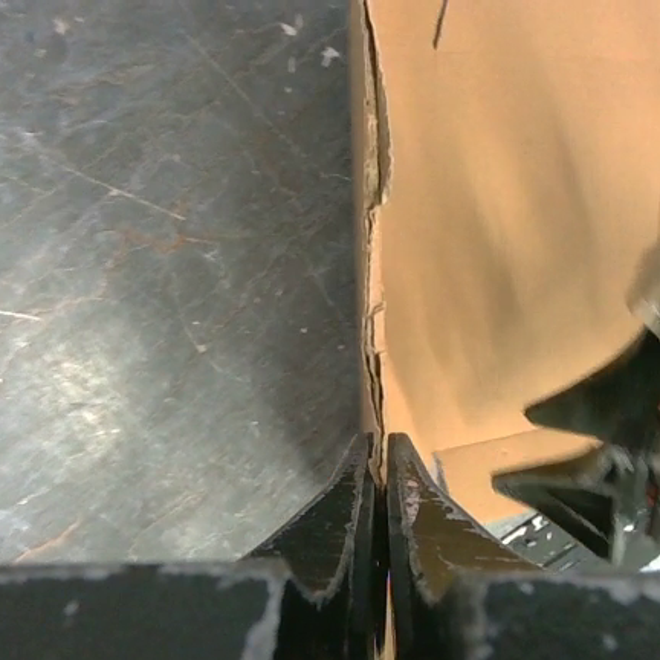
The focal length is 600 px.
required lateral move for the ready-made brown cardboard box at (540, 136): Right.
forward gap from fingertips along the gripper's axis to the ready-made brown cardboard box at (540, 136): 28.0 centimetres.
